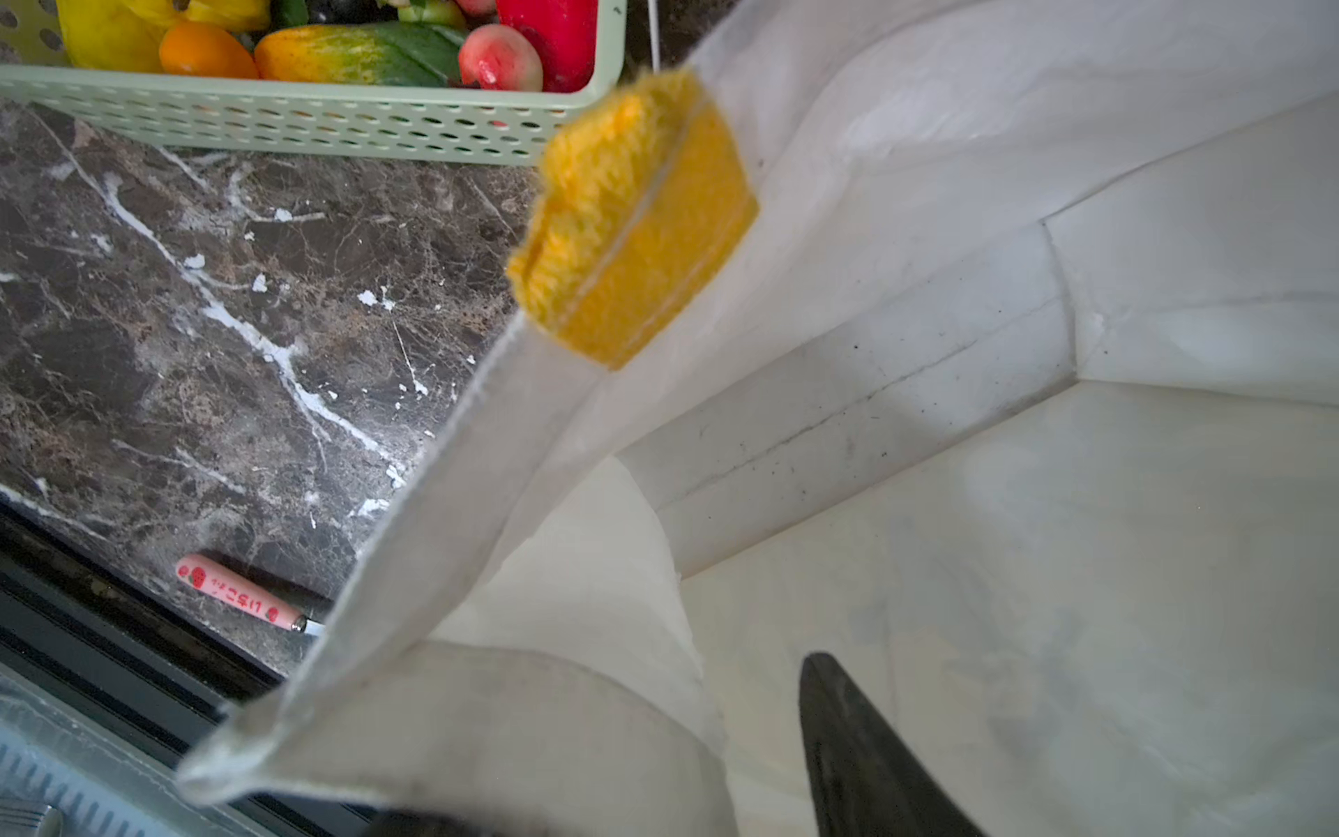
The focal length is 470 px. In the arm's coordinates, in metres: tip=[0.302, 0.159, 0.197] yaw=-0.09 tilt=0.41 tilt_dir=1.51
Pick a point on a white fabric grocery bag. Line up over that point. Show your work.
White fabric grocery bag: at (499, 692)
Spot straight below the gripper: (667, 486)
Error right in the picture ≈ -0.023 m
Error up in the picture ≈ 0.014 m, after correcting for the viewing angle (in raw pixels, the point is below the landing spot)
Picture right, in the arm's axes = (cos(yaw), sin(yaw)) = (cos(-0.09), sin(-0.09)) = (0.996, -0.090)
Picture up, in the arm's axes = (-sin(yaw), cos(yaw)) = (0.090, 0.996)
Move = error right × picture right + error up × picture up = -0.023 × (0.996, -0.090) + 0.014 × (0.090, 0.996) = (-0.022, 0.016) m
New position = tip + move = (0.302, 0.159) + (-0.022, 0.016) = (0.280, 0.175) m
Distance to move = √((-0.022)² + 0.016²) = 0.027 m
Lined up before the move (within 0.02 m)? 0.027 ≥ 0.02, so no
